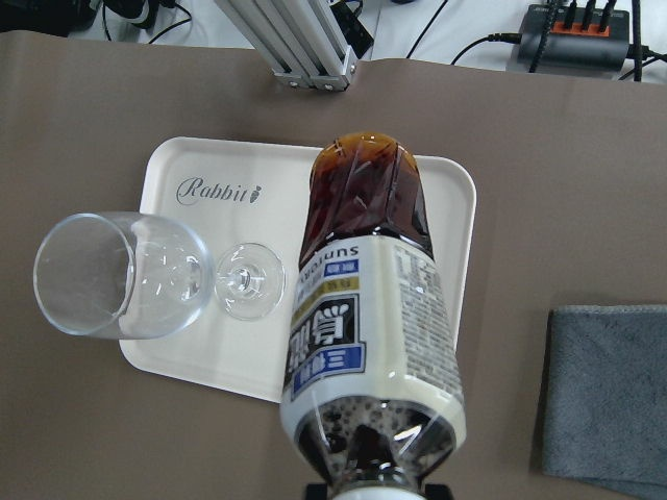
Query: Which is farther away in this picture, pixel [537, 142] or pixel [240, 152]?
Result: Pixel [240, 152].
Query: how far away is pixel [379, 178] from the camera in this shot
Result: 0.200 m.
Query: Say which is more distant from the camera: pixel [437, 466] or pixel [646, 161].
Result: Pixel [646, 161].
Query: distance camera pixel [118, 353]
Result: 0.470 m.
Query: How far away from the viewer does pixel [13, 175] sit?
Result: 0.525 m.
